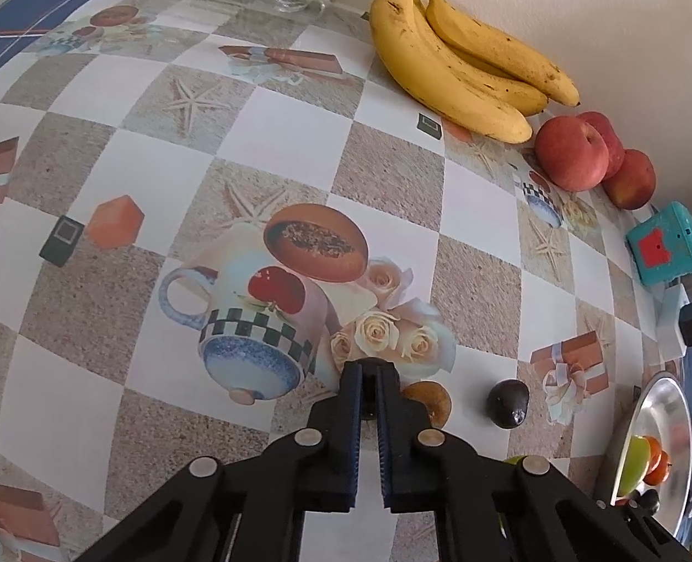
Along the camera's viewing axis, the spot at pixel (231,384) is 133 millimeters out.
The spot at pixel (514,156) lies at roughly 256 millimeters from the camera.
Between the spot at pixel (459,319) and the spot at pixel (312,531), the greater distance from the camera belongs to the spot at pixel (459,319).
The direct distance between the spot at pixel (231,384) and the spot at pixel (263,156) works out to 117 millimeters.
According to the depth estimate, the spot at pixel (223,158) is 164 millimeters from the camera.
